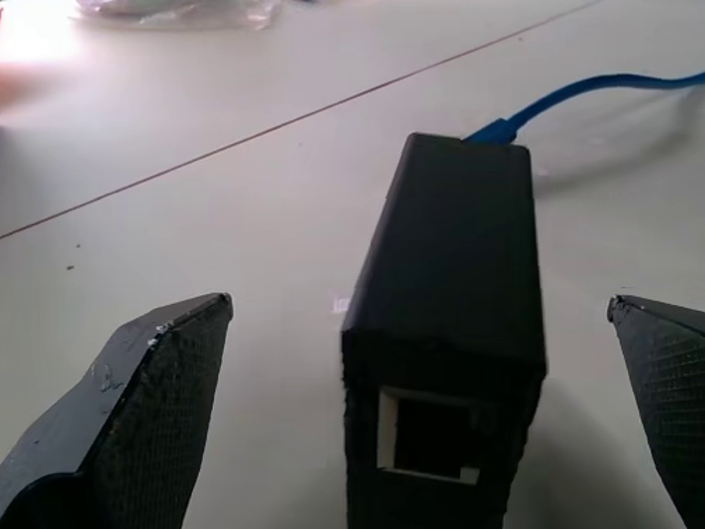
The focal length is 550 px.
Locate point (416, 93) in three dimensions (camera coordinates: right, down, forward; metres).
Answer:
(0.032, -0.085, 0.273)

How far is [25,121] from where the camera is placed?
27.2 cm

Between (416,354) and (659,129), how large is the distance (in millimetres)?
212

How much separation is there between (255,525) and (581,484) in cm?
5.6

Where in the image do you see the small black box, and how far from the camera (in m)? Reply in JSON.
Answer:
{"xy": [449, 251], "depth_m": 0.075}

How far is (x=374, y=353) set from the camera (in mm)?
64

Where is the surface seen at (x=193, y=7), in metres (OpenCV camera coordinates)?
(-0.111, -0.180, 0.389)

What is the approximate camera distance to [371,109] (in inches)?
10.17

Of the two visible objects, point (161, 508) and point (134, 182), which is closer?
point (161, 508)

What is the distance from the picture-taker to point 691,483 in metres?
0.07

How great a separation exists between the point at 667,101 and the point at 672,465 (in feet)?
0.72

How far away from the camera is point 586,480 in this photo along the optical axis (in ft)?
0.31

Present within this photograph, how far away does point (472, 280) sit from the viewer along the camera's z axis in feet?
0.23

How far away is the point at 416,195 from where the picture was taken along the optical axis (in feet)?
0.29

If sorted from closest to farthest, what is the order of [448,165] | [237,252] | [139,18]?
[448,165] < [237,252] < [139,18]

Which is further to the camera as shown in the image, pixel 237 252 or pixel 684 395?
pixel 237 252

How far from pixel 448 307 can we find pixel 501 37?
0.33m

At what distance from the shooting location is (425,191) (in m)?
0.09
